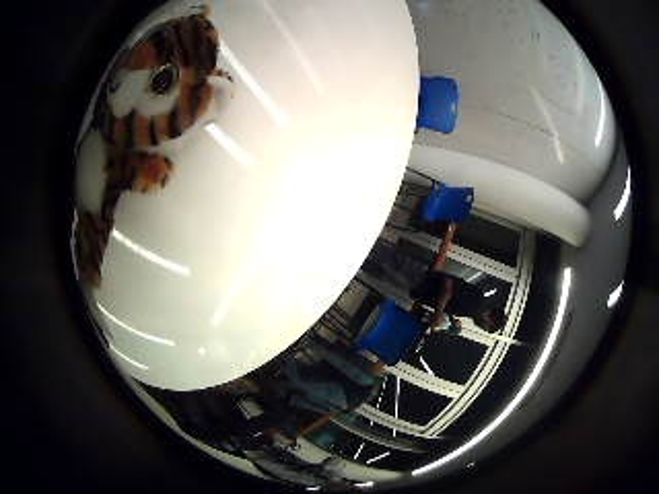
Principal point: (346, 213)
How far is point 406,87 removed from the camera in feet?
1.049

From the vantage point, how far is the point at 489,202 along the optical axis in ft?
5.755

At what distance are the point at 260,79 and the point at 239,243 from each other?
0.167 metres

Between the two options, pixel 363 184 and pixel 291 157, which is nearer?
pixel 291 157

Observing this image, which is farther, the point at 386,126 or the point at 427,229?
the point at 427,229

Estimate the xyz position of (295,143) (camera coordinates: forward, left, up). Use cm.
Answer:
(16.1, 6.2, 7.3)

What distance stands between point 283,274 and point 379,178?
27.4 cm

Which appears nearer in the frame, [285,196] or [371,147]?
[285,196]

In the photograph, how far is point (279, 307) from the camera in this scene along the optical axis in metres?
0.212

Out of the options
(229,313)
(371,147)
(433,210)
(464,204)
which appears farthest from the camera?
(433,210)

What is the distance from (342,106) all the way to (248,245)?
0.714 feet

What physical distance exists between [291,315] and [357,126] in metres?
0.355

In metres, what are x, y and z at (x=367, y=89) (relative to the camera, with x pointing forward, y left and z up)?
(0.219, -0.029, 0.199)

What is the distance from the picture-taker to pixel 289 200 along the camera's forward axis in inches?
7.04

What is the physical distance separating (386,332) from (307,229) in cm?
131.9

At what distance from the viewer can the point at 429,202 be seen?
141.2 centimetres

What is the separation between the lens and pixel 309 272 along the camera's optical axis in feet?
0.820

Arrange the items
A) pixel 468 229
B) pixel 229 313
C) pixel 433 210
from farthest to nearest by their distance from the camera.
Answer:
1. pixel 468 229
2. pixel 433 210
3. pixel 229 313

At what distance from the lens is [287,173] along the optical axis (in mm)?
166

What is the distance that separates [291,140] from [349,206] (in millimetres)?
160

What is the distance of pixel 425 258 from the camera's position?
2423 millimetres

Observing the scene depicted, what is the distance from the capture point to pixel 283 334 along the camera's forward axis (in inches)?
9.32

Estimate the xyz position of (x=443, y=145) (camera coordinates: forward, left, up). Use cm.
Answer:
(176.7, -123.8, 83.4)
